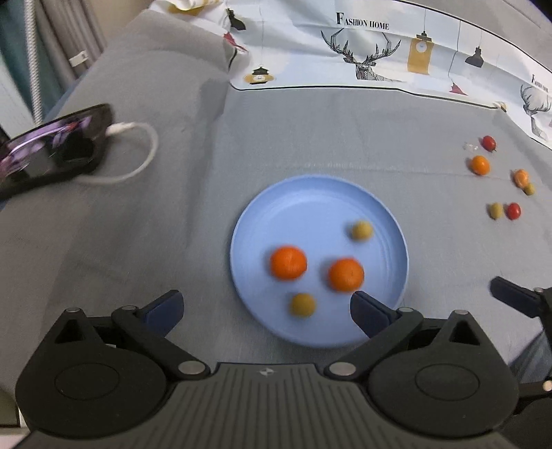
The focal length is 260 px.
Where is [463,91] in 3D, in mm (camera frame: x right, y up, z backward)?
(484, 348, -430)

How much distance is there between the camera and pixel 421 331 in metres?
0.078

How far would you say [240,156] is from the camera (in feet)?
1.162

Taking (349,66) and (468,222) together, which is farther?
(349,66)

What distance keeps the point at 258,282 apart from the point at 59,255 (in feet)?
0.633

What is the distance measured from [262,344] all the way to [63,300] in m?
0.188

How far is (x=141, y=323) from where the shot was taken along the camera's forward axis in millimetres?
81

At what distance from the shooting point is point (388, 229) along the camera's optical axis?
28.4 cm

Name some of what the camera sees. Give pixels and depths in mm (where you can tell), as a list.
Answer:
- white cable [155, 143]
- round light-blue plate [262, 211]: 298 mm
- black phone [52, 145]

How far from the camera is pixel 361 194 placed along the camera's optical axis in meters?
0.301

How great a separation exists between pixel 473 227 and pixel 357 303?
1.046 feet

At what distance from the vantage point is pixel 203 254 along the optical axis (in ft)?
0.885

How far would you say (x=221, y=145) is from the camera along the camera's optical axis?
1.180ft

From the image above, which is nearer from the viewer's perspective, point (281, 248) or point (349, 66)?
point (281, 248)

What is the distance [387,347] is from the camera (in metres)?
0.067

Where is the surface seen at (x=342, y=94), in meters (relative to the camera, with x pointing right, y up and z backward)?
(0.139, 0.261, -0.427)

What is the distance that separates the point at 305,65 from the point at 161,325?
559mm

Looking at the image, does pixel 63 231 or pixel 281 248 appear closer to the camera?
pixel 63 231
